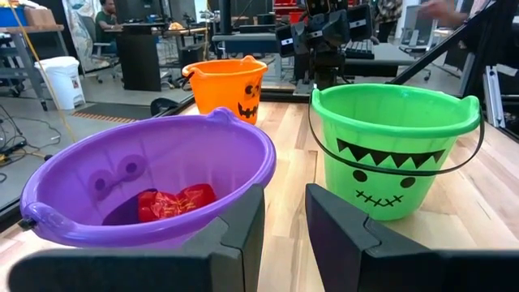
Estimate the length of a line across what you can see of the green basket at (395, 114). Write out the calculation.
True size ≈ 17.5 cm
Edges: (397, 85), (397, 218)
Size in the image = 218 - 85 = 133 px
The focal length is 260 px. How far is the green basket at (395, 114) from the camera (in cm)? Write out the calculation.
Depth = focal length · true size / size in the image = 260 · 17.5 / 133 = 34.2 cm
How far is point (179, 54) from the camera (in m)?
4.453
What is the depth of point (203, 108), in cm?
52.1
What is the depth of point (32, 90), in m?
4.057
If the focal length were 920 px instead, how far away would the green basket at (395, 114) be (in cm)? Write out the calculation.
Depth = focal length · true size / size in the image = 920 · 17.5 / 133 = 121.1 cm
